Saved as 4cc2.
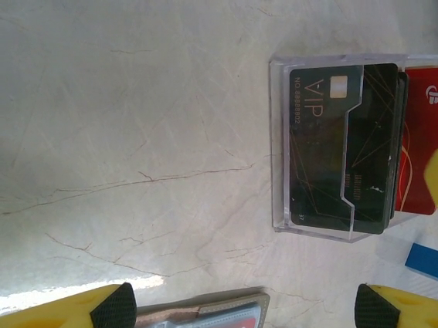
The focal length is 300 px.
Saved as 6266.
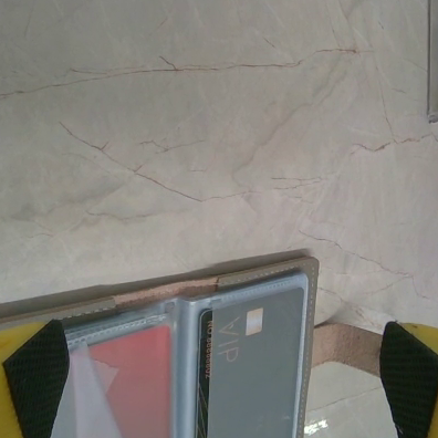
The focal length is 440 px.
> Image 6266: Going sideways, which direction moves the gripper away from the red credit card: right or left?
right
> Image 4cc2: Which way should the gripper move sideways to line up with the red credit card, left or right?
right
